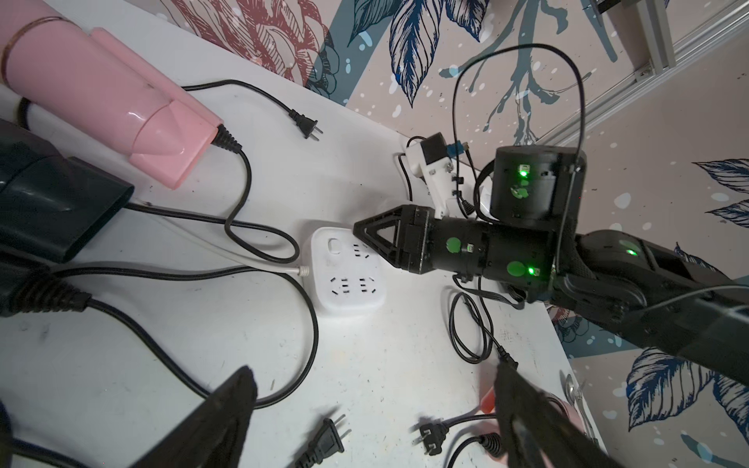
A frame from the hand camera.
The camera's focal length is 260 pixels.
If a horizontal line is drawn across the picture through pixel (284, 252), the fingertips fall below it.
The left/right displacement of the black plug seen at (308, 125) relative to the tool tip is 95 millimetres to the left.
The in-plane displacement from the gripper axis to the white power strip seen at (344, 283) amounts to 32 millimetres to the left and 96 millimetres down.
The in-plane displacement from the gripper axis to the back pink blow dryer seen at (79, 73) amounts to 220 millimetres to the left and 96 millimetres up.
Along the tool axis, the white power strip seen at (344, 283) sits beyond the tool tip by 175 millimetres.
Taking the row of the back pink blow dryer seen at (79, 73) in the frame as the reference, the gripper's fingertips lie below it.
